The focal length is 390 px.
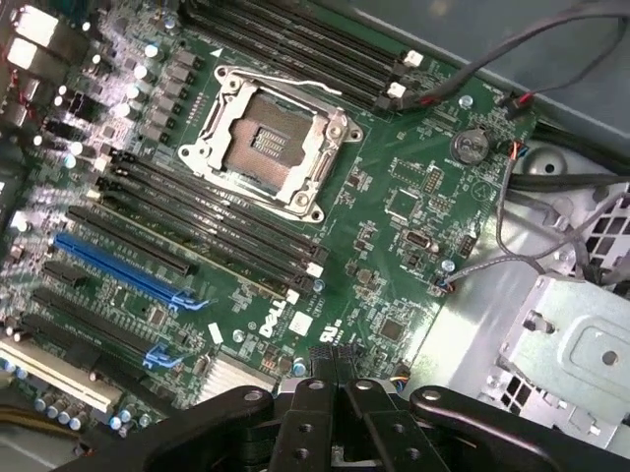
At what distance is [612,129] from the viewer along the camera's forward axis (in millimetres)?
227

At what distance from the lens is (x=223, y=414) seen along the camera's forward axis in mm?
92

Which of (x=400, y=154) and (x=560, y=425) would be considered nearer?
(x=560, y=425)

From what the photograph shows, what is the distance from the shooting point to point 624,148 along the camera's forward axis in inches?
9.44

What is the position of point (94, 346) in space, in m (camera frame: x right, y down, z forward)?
(-0.148, 0.072, 0.259)

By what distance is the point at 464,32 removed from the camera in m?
0.207

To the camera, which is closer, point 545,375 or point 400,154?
point 545,375

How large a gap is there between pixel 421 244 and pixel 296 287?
0.079 meters

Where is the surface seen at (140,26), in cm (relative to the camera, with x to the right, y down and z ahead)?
(-11.3, -14.1, 25.0)

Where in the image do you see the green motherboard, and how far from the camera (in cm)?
(413,217), 24.3 cm

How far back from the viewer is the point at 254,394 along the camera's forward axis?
10.1 cm

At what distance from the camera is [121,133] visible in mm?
254

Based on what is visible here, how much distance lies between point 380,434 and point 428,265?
0.173 meters

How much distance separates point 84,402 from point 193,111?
21.2 centimetres

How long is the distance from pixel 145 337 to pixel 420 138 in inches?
8.77

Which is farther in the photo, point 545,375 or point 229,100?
point 229,100

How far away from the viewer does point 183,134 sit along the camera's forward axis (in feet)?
0.824

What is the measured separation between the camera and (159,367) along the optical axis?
0.260 meters

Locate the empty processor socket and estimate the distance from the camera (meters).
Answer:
(268, 141), 0.246 meters
